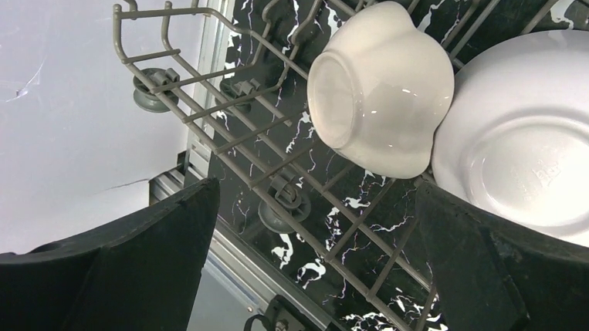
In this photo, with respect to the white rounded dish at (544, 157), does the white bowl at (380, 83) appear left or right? Left.
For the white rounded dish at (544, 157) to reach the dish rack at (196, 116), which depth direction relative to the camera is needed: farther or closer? Farther.
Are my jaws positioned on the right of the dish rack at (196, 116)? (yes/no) Yes.
